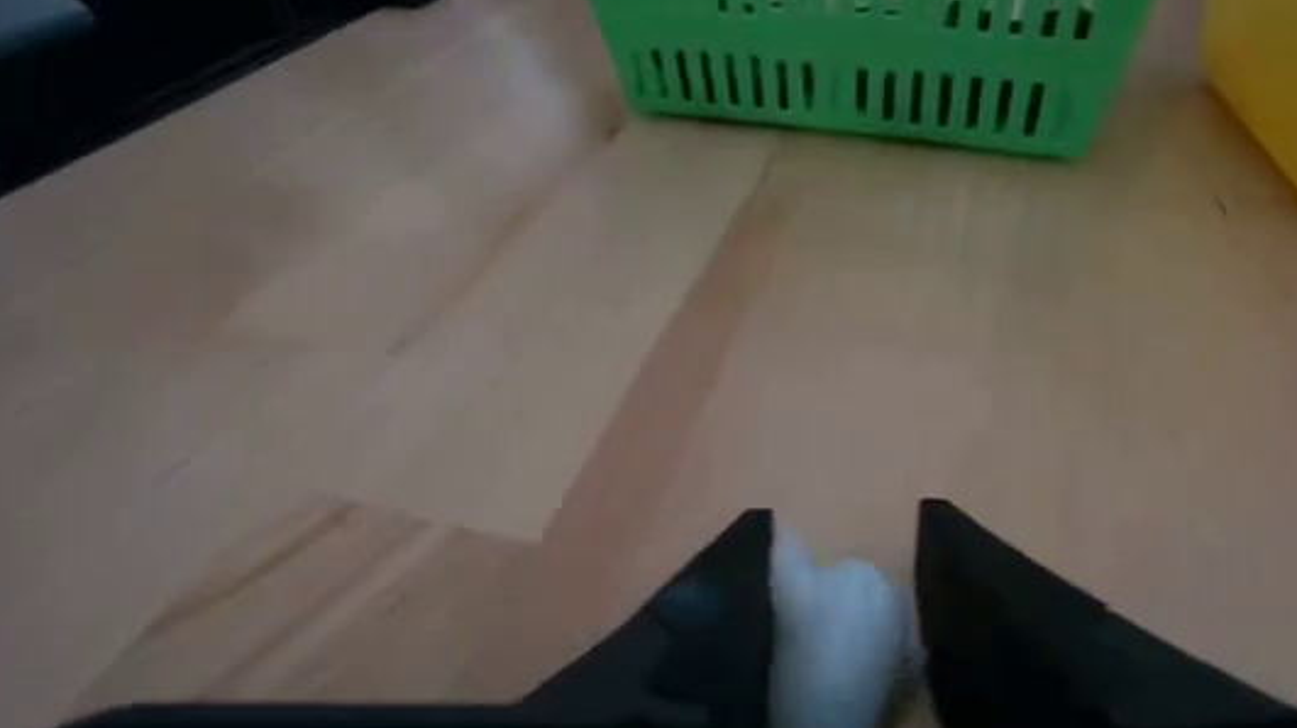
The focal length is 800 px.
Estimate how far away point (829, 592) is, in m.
0.089
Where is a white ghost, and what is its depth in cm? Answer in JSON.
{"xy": [846, 646], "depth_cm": 8.5}
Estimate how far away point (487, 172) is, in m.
0.197
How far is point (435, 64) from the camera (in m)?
0.253
